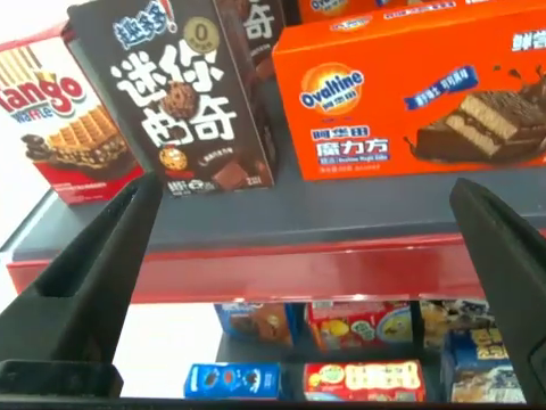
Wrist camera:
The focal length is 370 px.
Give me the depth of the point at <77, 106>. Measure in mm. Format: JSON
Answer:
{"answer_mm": 268}
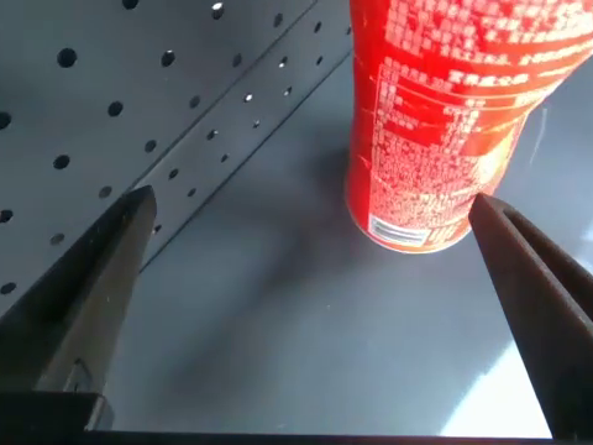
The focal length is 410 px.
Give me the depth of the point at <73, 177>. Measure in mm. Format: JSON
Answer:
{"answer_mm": 139}
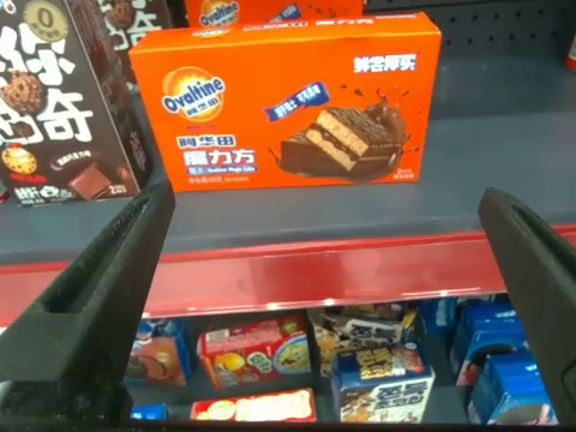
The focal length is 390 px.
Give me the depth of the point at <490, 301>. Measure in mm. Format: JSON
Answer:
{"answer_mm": 521}
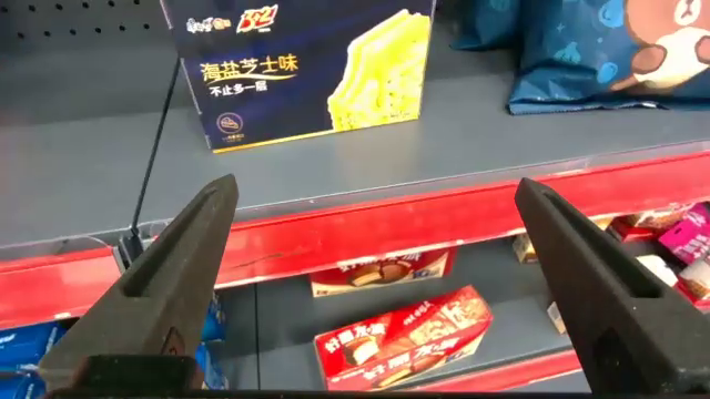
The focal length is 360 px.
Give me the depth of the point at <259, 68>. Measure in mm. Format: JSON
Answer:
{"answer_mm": 225}
